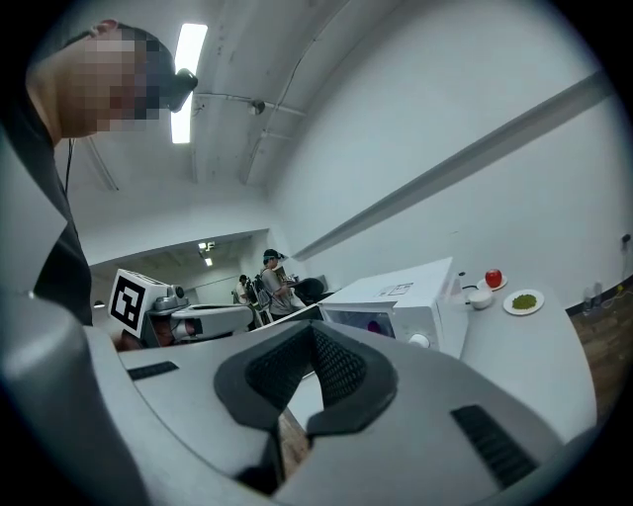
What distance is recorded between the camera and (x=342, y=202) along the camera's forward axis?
1.565 metres

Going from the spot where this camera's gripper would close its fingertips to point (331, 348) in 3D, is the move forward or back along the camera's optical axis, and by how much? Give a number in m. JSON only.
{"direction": "back", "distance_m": 0.029}

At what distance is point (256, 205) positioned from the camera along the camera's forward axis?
2.703 meters

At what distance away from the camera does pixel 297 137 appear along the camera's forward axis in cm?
186.7

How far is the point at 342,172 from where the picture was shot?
57.79 inches

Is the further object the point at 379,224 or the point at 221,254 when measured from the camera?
the point at 221,254

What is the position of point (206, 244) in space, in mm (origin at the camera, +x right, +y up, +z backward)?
(-3105, 57, -3758)

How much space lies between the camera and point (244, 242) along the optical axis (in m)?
4.626

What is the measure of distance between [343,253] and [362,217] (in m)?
0.534

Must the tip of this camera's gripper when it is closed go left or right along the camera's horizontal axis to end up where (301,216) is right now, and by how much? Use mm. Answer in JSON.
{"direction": "left", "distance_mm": 191}

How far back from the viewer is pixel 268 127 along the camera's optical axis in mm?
1630

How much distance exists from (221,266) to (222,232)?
329.6 cm

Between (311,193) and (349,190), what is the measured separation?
628mm

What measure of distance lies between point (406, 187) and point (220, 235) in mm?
2572

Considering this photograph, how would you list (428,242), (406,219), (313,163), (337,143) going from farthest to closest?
(313,163) → (337,143) → (406,219) → (428,242)

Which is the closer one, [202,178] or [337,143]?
[337,143]

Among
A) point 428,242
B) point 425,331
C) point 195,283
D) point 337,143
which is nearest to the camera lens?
point 425,331

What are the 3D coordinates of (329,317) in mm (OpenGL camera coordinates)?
(60, -277, -546)

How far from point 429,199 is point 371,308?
1161 millimetres

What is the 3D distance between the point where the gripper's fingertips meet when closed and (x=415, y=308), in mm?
232

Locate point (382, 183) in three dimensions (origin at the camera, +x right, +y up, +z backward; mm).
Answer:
(589, 551, -1180)

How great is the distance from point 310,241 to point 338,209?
2.357ft

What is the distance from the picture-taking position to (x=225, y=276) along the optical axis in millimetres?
4848

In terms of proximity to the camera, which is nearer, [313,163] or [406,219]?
[406,219]

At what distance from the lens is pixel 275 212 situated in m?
2.794

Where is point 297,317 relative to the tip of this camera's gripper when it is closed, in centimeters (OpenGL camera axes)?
(-5.6, -20.7, -40.6)

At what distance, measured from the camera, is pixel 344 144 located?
135.2cm
